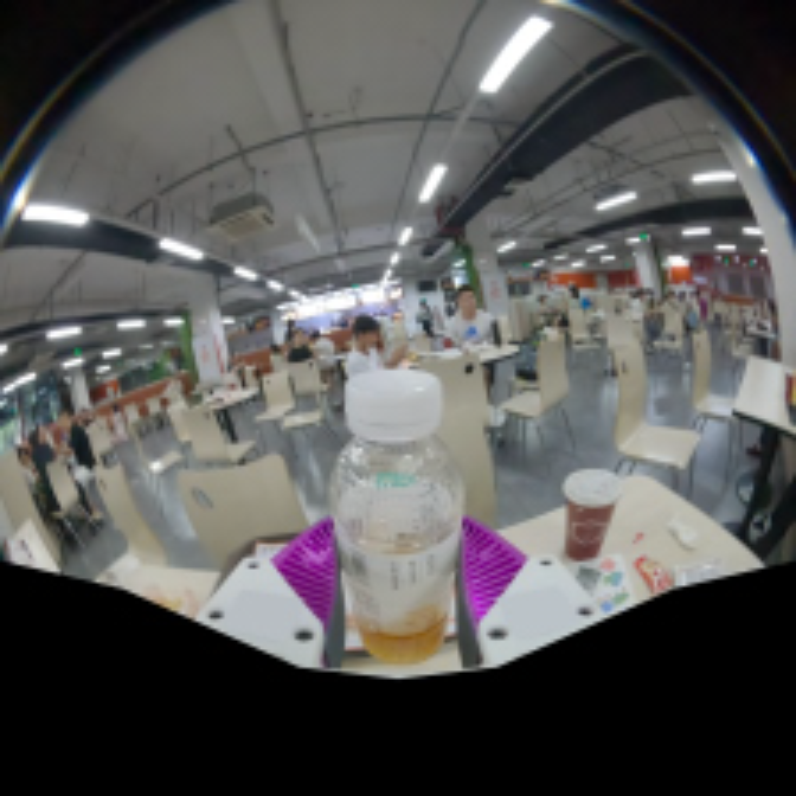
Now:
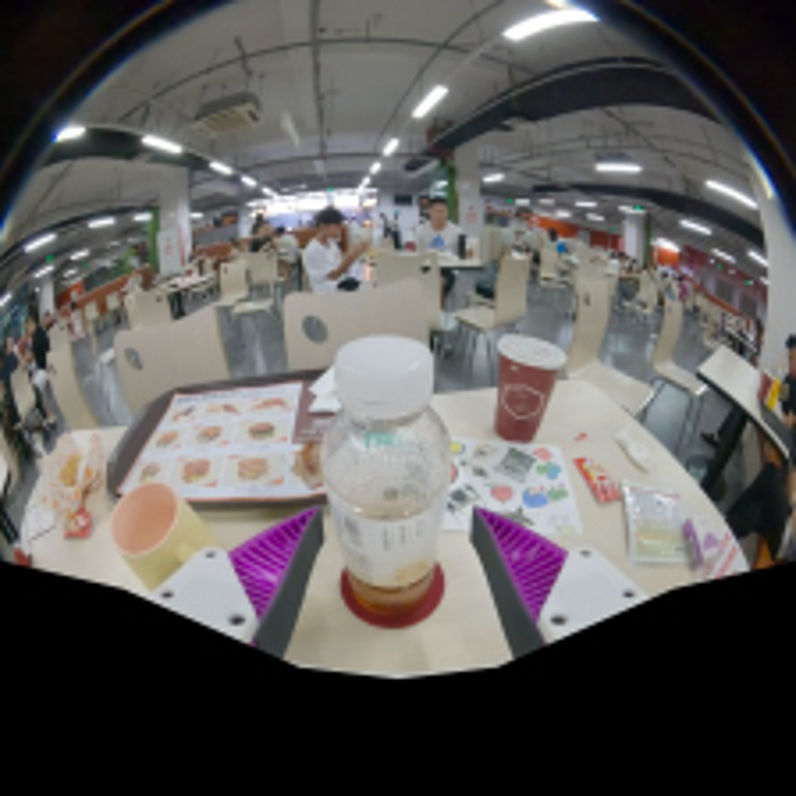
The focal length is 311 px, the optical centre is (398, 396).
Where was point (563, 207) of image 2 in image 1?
[576, 257]
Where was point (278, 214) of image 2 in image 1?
[310, 316]
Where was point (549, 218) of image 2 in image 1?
[565, 272]
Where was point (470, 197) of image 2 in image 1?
[490, 272]
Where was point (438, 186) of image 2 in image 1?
[457, 266]
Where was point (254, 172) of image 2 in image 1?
[278, 275]
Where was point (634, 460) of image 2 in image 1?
[682, 543]
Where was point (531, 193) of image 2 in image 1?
[544, 252]
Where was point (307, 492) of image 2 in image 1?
hidden
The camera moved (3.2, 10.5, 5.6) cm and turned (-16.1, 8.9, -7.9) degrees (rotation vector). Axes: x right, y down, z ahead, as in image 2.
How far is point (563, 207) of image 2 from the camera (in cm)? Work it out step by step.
Match in image 1: (576, 257)
Lens distortion: too large to triangulate
Depth by eye ≈ 608.9 cm
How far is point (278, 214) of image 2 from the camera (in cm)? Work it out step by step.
Match in image 1: (310, 316)
Lens distortion: too large to triangulate
Depth by eye ≈ 624.8 cm
